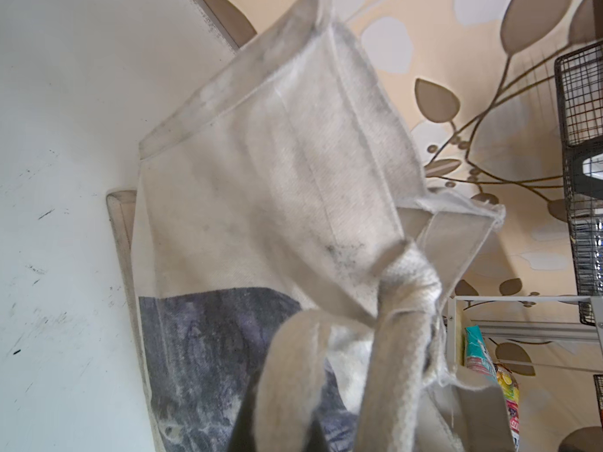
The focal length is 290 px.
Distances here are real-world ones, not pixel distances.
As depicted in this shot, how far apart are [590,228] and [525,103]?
17.9 cm

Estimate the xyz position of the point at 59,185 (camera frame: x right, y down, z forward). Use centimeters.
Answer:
(-22.4, -3.5, 25.1)

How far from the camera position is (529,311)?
806mm

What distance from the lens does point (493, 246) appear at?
66.3cm

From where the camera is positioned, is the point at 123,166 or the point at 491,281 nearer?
the point at 123,166

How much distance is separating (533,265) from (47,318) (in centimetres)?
84.1

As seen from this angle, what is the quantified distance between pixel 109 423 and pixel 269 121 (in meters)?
0.295

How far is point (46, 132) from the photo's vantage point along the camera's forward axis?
0.820 ft

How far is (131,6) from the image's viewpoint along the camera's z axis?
0.338 meters

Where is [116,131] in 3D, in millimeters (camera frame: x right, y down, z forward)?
(-200, -95, 297)

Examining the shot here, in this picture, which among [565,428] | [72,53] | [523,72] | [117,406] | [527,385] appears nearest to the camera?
[117,406]

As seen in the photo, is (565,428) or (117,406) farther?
(565,428)

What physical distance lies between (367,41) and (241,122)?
0.397 meters

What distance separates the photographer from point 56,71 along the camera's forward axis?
10.43 inches

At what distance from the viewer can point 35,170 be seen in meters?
0.239

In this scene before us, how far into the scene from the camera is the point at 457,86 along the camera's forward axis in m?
0.445

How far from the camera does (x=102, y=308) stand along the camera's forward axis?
10.21 inches

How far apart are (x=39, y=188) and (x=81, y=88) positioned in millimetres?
109

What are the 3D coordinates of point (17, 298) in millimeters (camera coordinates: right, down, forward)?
(-231, 55, 216)

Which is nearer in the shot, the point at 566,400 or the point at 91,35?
the point at 91,35

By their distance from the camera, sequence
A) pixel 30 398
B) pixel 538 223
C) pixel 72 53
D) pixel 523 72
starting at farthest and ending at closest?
pixel 538 223
pixel 523 72
pixel 72 53
pixel 30 398

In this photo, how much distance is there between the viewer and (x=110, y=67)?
0.305 meters

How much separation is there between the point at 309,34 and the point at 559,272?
797 mm
